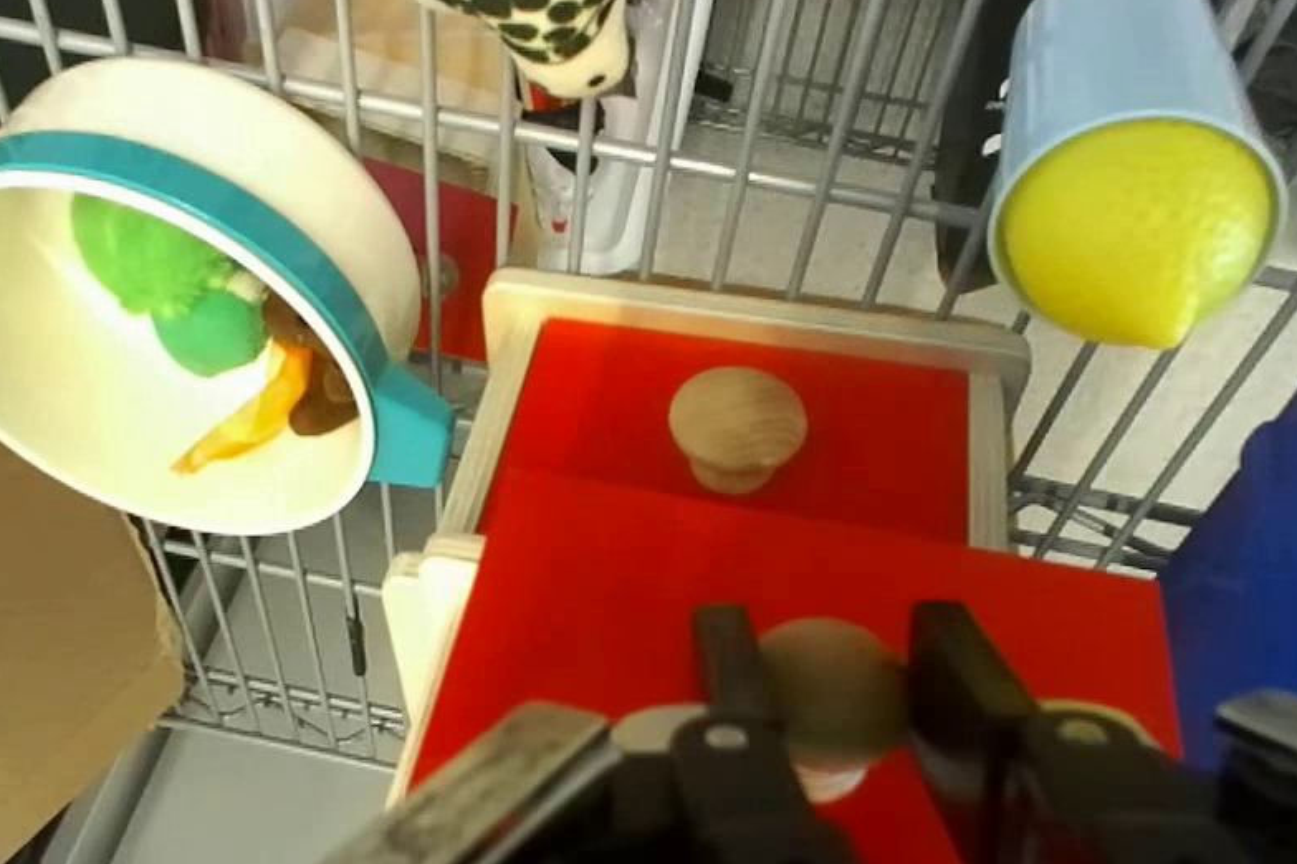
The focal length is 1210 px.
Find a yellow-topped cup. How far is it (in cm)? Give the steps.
Pixel: (1140, 181)
Edge pixels: (1005, 133), (1280, 173)
Span in pixels = sqrt((1280 - 1005)^2 + (173 - 133)^2) = 278 px
True span: about 4.5 cm
Depth = focal length * true span / span in pixels = 1210 * 4.5 / 278 = 19.6 cm
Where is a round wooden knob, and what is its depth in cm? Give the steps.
Pixel: (737, 416)
Edge pixels: (685, 454), (794, 394)
Span in pixels = sqrt((794 - 685)^2 + (454 - 394)^2) = 124 px
True span: about 3.1 cm
Depth = focal length * true span / span in pixels = 1210 * 3.1 / 124 = 30.2 cm
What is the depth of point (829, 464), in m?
0.30
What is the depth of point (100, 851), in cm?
109.1
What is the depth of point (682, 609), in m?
0.19
